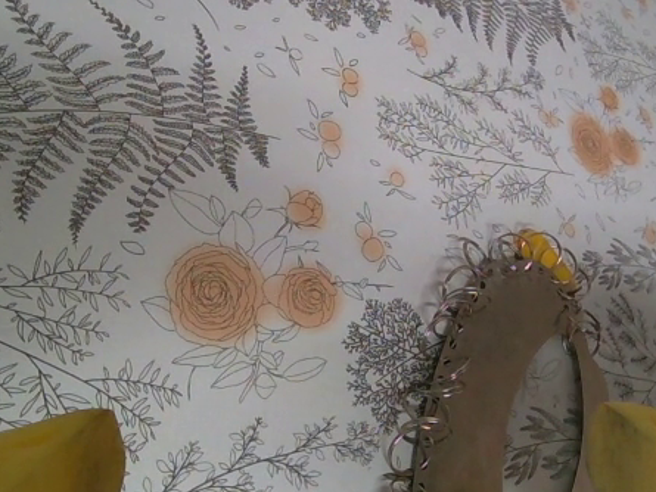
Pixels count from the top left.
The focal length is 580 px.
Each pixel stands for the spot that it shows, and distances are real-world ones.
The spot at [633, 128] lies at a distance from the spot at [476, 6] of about 16.3 cm.
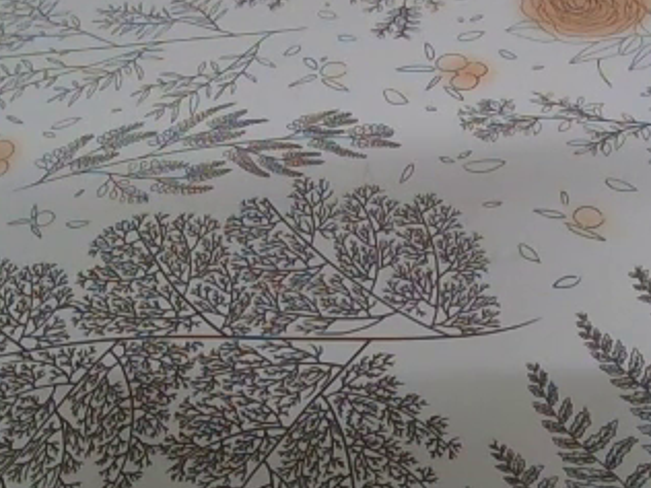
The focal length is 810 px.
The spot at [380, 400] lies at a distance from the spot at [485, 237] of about 5.3 cm.
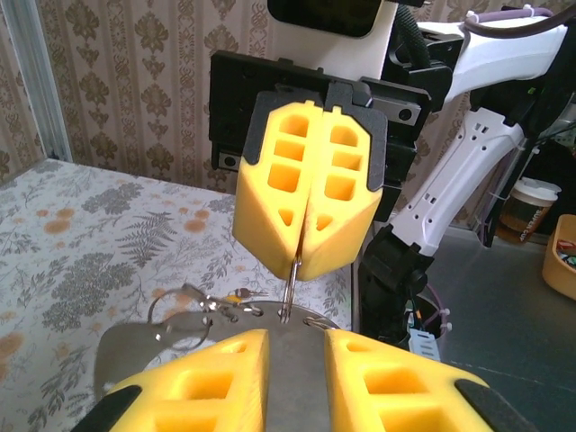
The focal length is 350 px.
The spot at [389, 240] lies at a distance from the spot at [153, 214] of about 45.6 cm.
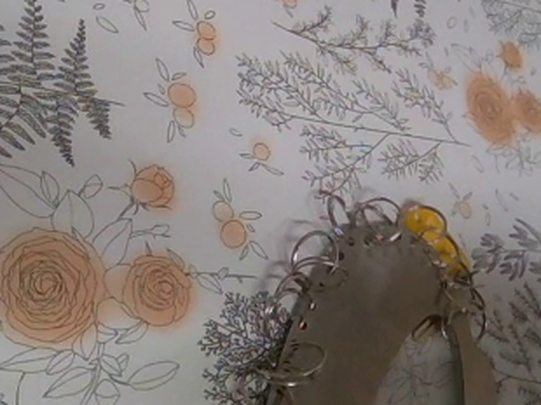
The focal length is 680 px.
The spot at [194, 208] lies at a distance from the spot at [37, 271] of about 6.9 cm.
